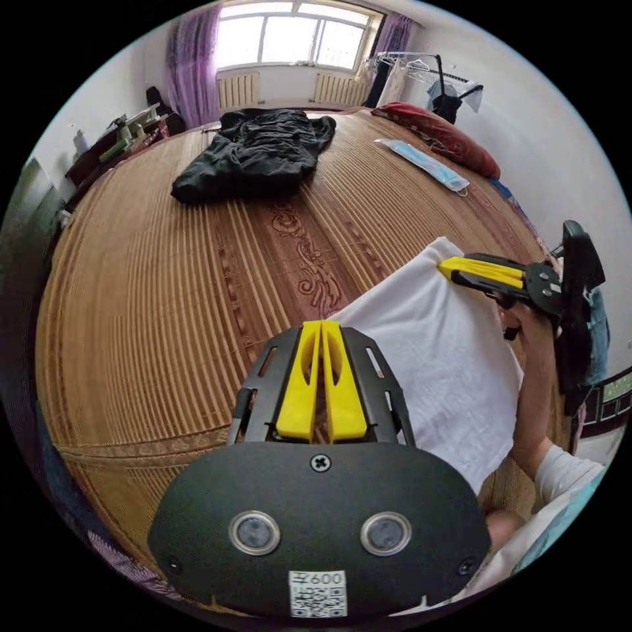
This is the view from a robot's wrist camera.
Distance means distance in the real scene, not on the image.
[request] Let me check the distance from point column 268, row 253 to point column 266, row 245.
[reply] 0.017 metres.
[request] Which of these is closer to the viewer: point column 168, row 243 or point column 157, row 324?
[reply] Point column 157, row 324.
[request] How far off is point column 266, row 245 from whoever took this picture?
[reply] 0.256 metres.
